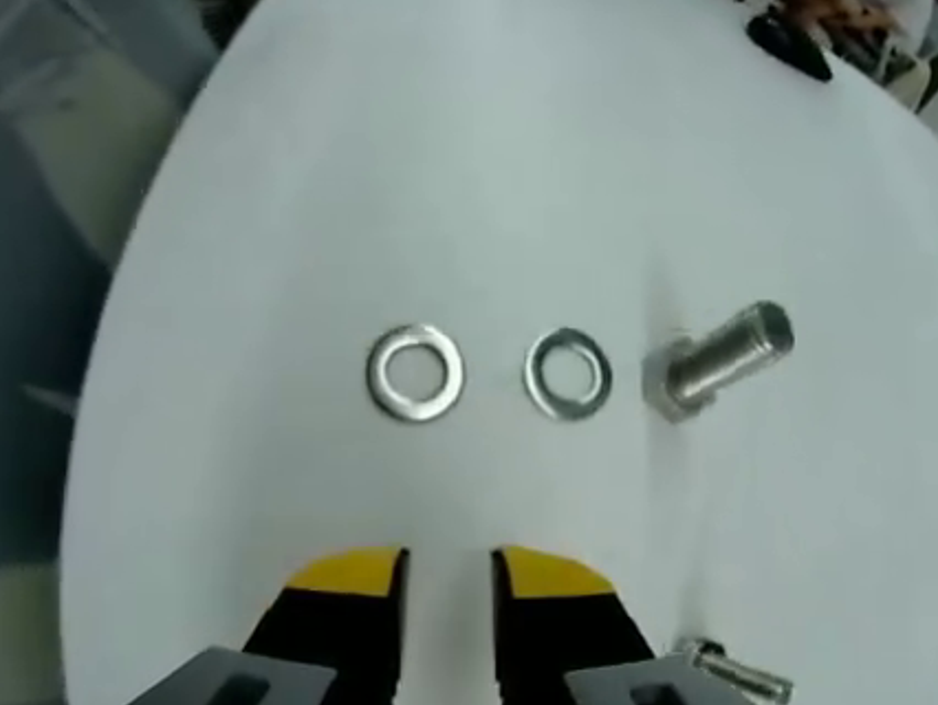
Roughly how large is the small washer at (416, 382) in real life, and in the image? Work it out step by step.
True size ≈ 3.6 cm
Edges: (416, 324), (416, 421)
Size in pixels = 421 − 324 = 97 px
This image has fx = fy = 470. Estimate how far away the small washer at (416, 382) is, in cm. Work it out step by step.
Distance from the camera = focal length × true size ÷ size in pixels = 470 × 3.6 ÷ 97 = 17.4 cm
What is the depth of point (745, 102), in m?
0.244
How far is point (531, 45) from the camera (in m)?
0.239
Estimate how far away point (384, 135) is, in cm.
20.6
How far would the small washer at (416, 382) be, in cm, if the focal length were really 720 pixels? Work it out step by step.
Distance from the camera = focal length × true size ÷ size in pixels = 720 × 3.6 ÷ 97 = 26.7 cm
